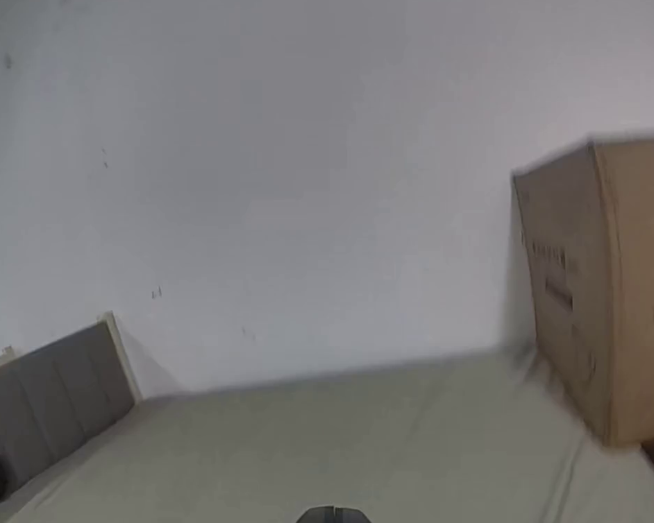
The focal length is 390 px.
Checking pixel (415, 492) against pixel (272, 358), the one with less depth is pixel (415, 492).
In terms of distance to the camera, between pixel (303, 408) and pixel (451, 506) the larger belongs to pixel (303, 408).
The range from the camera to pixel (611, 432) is 0.503 metres.
